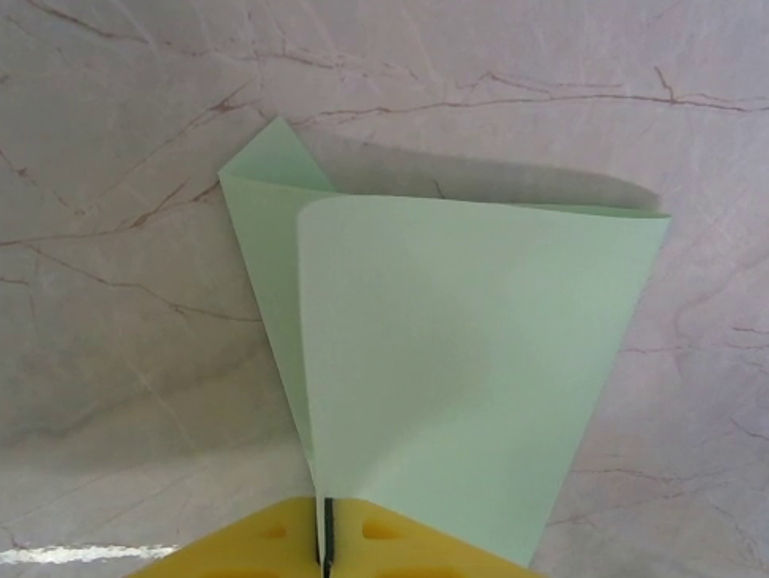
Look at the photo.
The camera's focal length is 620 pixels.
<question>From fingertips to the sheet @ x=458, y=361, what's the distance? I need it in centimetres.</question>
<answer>4 centimetres</answer>
